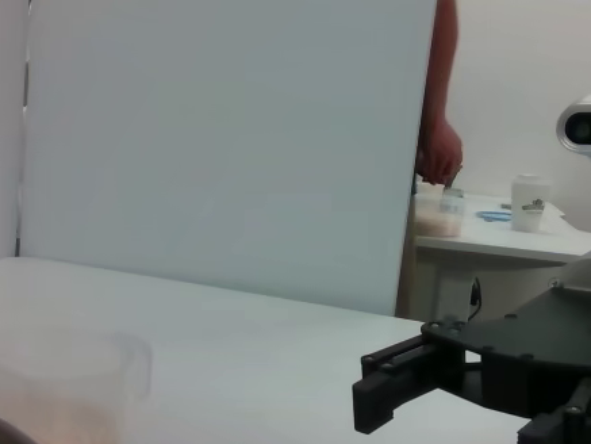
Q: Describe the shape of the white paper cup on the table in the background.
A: Round and tapered, narrower at the base
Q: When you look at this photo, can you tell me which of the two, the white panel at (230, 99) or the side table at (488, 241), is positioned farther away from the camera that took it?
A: I think the side table.
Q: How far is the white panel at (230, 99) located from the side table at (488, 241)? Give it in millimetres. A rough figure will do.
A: That's roughly 974 millimeters.
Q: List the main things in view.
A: White panel, white tables, black gripper, someone's arm, paper cup, plastic tubs, a camera-like device
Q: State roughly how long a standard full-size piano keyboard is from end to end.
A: A standard 88-key piano keyboard is roughly 1.2 metres long.
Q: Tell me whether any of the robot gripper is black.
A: Yes, the gripper at the lower right is black.
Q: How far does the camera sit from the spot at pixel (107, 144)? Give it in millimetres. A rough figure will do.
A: 822 millimeters, roughly.
